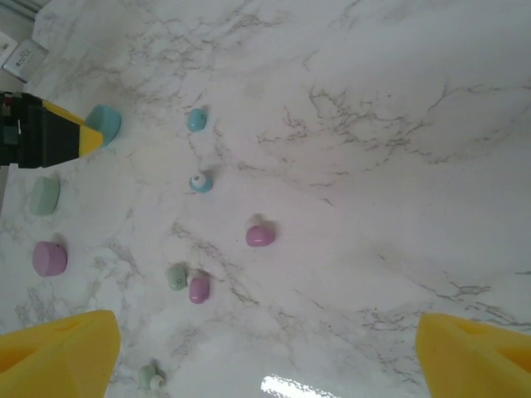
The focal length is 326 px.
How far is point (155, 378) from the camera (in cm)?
29.3
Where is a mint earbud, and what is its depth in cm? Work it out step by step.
Pixel: (177, 276)
Edge pixels: (173, 266), (181, 289)
Span in the image = sqrt((181 - 173)^2 + (289 - 266)^2) = 24 px
Physical span ≈ 2.2 cm
Depth = focal length * physical span / span in the image = 326 * 2.2 / 24 = 29.9 cm
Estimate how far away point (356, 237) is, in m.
0.21
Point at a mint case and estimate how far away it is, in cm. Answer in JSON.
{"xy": [45, 195], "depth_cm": 47.4}
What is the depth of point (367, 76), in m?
0.22
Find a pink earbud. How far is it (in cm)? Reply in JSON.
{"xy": [259, 236], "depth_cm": 24.1}
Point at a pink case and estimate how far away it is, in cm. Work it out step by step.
Pixel: (49, 258)
Edge pixels: (50, 241), (50, 276)
Span in the image = 276 - 241 = 35 px
Physical span ≈ 4.7 cm
Depth = focal length * physical span / span in the image = 326 * 4.7 / 35 = 43.8 cm
